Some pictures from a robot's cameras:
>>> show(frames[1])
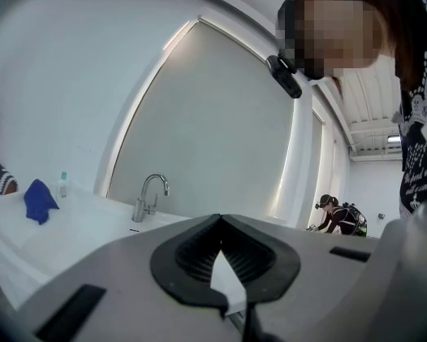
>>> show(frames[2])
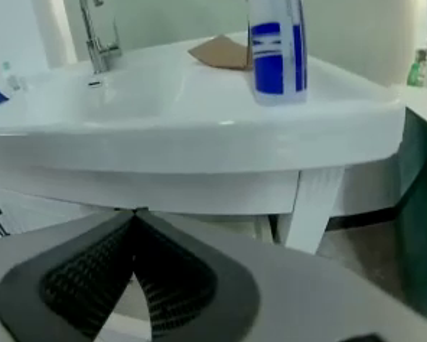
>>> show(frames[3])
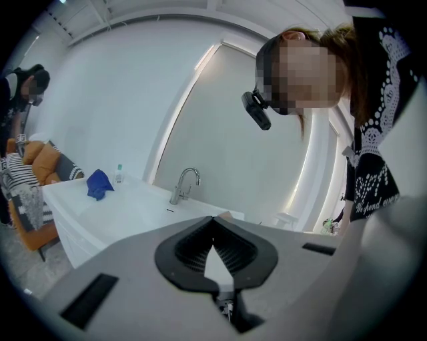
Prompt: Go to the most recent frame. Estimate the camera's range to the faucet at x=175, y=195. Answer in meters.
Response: It's 0.579 metres away.

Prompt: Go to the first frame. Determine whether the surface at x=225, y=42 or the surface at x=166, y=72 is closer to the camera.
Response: The surface at x=166, y=72.

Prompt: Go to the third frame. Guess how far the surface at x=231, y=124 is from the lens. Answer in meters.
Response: About 0.852 metres from the camera.

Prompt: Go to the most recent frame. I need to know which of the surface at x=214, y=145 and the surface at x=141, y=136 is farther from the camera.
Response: I think the surface at x=214, y=145.

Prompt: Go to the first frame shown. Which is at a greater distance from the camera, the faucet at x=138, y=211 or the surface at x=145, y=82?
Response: It would be the surface at x=145, y=82.

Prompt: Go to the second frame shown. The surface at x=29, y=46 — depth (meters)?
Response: 0.516 metres, roughly.

